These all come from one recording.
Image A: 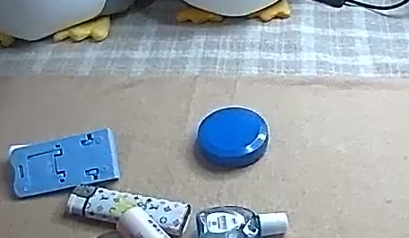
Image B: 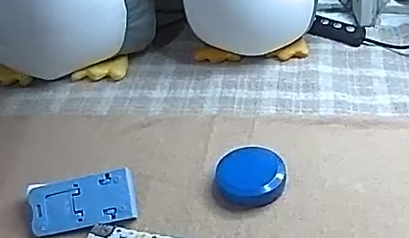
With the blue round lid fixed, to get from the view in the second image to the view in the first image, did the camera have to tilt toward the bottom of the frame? Yes.
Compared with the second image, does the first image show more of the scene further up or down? Down.
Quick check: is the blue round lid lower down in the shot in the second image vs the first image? Yes.
